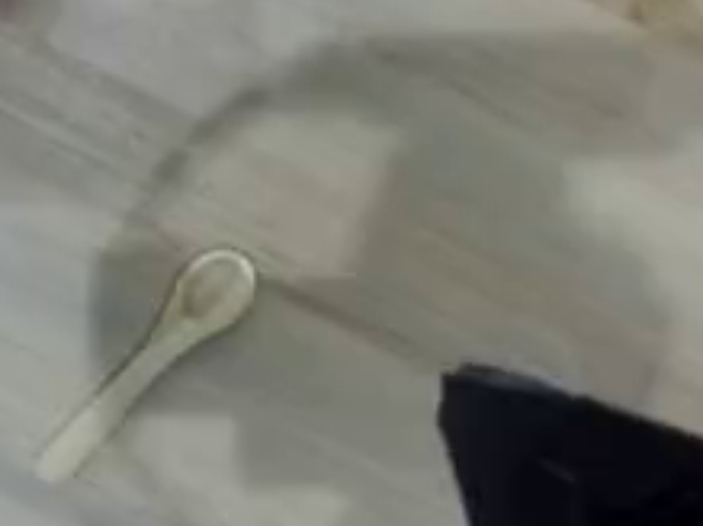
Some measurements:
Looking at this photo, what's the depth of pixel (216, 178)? roughly 414 mm
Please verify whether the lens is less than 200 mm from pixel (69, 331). no
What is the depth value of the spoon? roughly 420 mm
